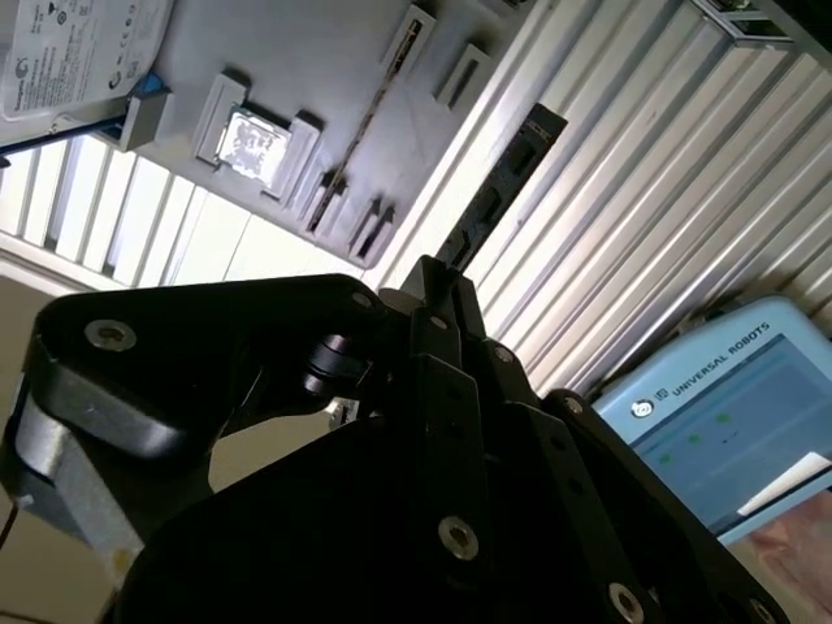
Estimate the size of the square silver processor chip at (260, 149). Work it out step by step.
Actual span ≈ 3.6 cm
Opposite edges: (224, 134), (281, 159)
Span in pixels = √((281 - 224)² + (159 - 134)²) = 62 px
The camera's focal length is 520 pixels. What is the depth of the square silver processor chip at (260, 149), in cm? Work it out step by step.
Depth = focal length × actual span / span in pixels = 520 × 3.6 / 62 = 30.2 cm
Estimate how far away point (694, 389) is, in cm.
38.1
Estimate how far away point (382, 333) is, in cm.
10.7
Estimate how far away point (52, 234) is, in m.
0.35
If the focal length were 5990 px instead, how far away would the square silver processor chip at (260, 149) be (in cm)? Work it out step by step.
Depth = focal length × actual span / span in pixels = 5990 × 3.6 / 62 = 347.8 cm
